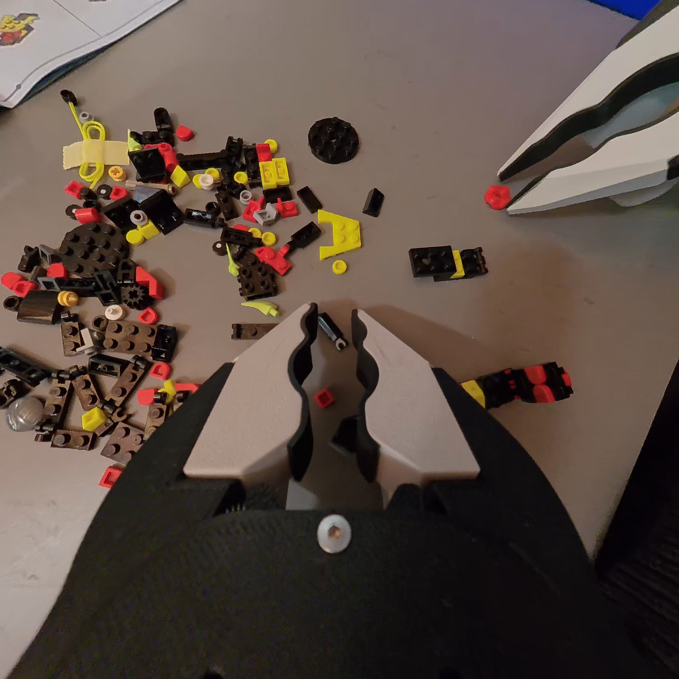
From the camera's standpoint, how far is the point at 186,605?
4.2 centimetres

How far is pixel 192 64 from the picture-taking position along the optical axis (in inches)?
7.29

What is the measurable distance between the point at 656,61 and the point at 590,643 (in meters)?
0.213

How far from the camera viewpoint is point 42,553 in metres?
0.123

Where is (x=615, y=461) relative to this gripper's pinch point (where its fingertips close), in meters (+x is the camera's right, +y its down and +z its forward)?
(0.150, 0.081, 0.003)

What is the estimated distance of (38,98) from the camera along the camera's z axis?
0.170 m

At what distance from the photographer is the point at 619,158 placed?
131mm

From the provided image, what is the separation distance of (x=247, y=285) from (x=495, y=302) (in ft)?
0.470

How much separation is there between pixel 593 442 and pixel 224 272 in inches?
8.82

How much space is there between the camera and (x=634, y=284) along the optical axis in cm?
18.1

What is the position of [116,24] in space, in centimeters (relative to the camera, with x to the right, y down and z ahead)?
(-14.5, -20.5, 18.5)

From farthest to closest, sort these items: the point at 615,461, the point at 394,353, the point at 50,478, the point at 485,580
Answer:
the point at 615,461, the point at 50,478, the point at 394,353, the point at 485,580

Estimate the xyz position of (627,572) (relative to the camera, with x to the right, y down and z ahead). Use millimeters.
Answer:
(129, 104, 128)

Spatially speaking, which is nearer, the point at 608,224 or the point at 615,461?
the point at 615,461

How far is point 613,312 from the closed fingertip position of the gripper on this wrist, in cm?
17.0

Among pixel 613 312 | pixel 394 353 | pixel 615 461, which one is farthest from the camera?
pixel 613 312

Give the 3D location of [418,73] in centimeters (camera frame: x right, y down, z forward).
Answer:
(5.6, -18.8, 20.2)

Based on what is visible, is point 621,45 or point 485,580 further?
point 621,45

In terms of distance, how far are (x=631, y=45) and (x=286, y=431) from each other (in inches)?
8.93

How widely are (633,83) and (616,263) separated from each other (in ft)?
0.314

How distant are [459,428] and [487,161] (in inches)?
7.73

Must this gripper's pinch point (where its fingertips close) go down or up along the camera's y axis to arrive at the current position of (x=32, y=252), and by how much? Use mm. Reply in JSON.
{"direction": "up", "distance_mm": 30}

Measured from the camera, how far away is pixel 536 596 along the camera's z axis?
43 millimetres

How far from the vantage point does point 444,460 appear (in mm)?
66

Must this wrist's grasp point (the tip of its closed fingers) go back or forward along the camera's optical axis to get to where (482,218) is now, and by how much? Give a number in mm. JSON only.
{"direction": "forward", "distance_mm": 29}

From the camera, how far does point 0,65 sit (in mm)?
169

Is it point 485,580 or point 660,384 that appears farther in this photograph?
point 660,384
